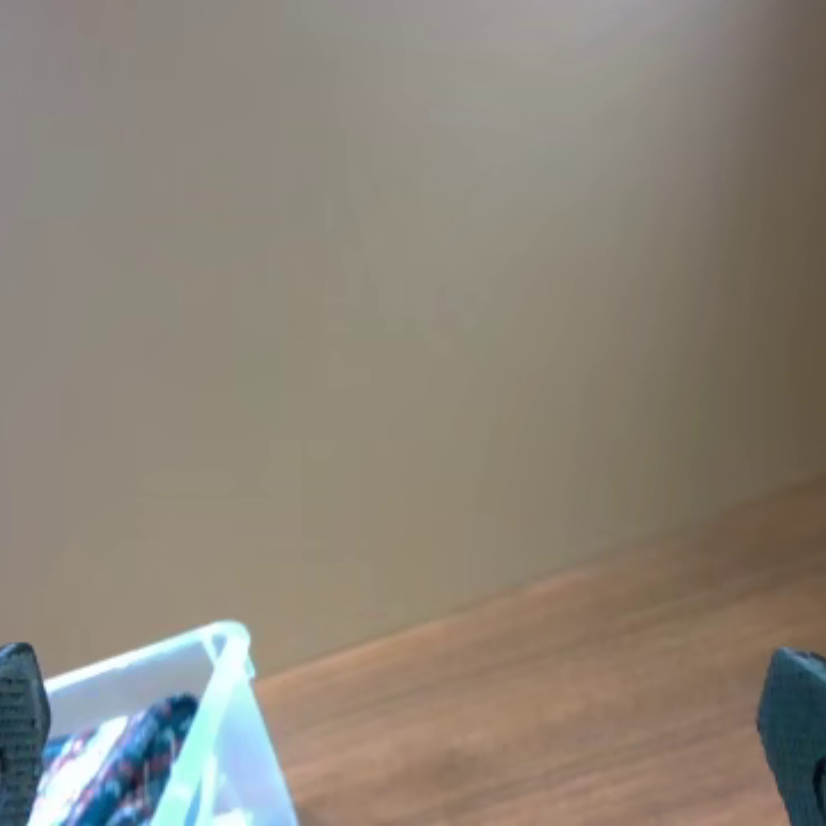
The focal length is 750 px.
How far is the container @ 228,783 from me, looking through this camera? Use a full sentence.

Along the camera's viewing axis, the container @ 228,783 is 0.372 m out.

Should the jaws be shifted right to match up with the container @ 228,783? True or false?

False.

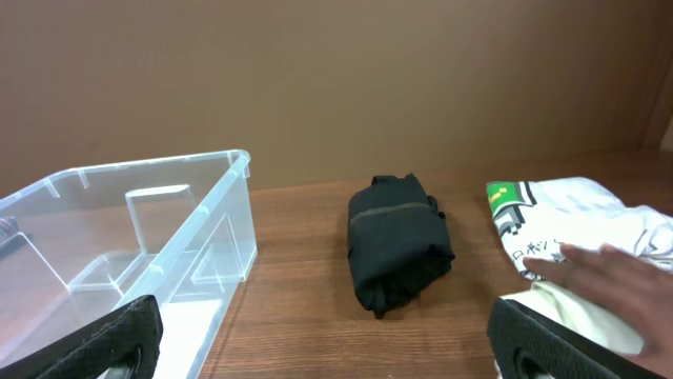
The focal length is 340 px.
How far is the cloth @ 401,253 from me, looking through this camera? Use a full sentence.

Along the camera's viewing axis, the cloth @ 401,253 is 0.317 m out.

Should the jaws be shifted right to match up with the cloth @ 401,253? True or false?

True.

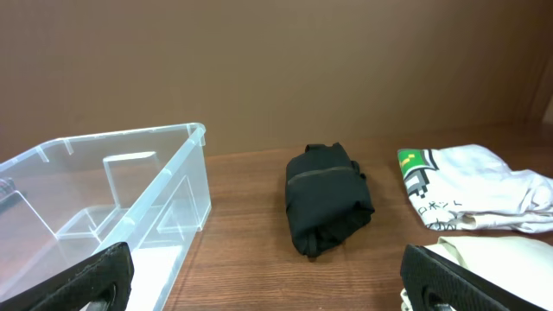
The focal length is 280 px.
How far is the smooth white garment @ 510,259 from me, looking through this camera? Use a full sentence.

Along the camera's viewing axis, the smooth white garment @ 510,259 is 0.225 m out.

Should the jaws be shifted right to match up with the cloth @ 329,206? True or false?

True.

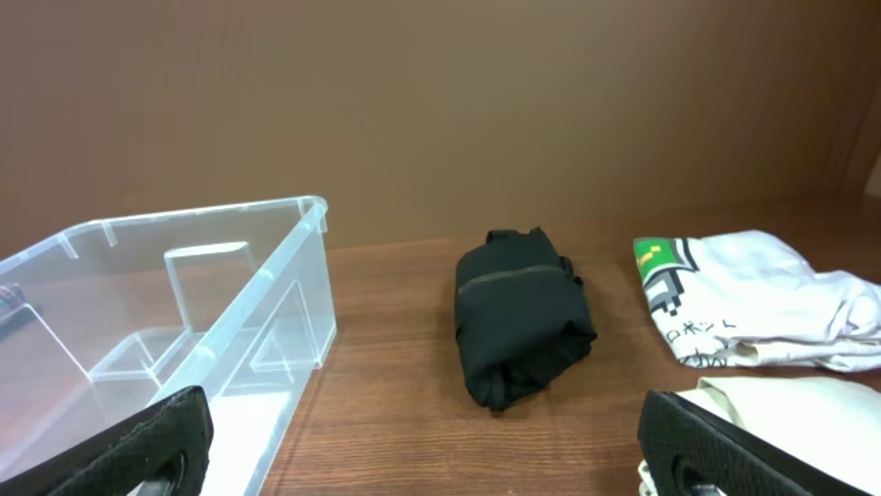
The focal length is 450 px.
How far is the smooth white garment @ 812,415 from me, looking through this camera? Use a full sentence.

Along the camera's viewing axis, the smooth white garment @ 812,415 is 0.224 m out.

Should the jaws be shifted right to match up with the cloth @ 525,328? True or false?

True.

